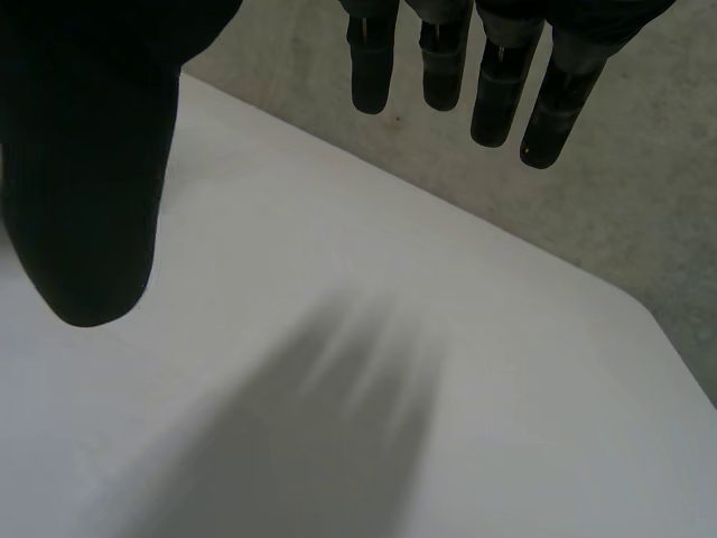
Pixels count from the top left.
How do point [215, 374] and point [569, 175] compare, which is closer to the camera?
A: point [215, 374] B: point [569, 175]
A
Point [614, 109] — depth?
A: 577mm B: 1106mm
A
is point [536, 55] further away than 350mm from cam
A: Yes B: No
A
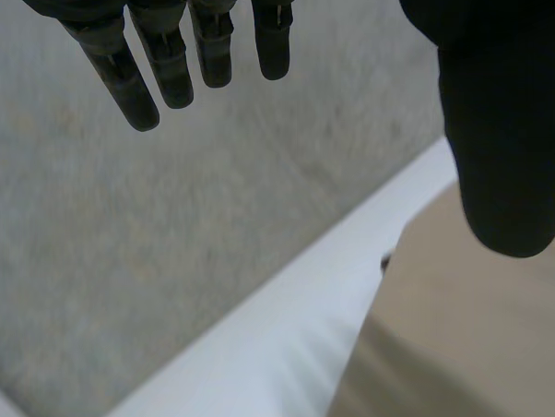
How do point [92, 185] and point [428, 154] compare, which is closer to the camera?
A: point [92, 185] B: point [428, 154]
A
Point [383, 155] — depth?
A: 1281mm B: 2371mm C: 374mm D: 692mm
D
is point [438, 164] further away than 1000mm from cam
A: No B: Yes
A
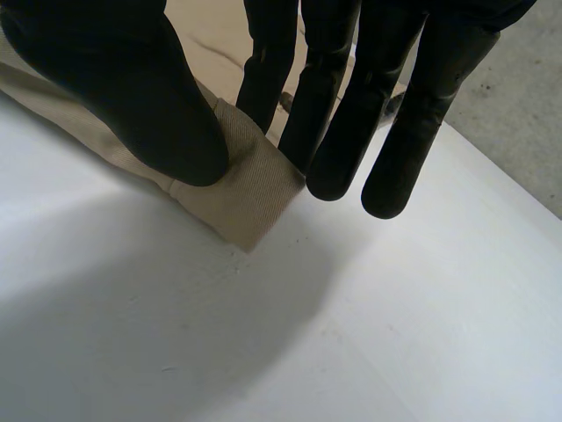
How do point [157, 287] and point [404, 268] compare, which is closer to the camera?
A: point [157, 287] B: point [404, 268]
A
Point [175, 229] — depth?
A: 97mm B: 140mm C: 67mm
B
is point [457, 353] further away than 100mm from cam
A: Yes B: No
A
